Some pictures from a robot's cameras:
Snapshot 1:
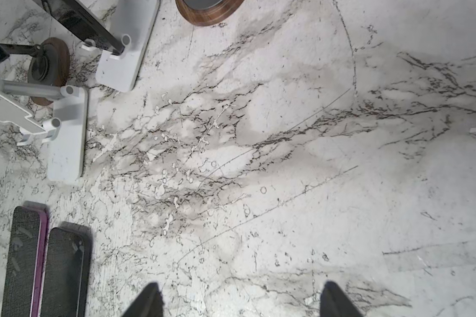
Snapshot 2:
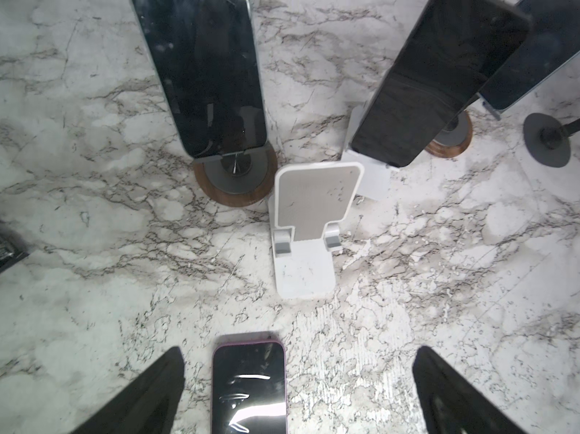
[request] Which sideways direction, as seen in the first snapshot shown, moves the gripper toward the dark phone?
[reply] left
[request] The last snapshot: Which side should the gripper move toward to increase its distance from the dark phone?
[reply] left
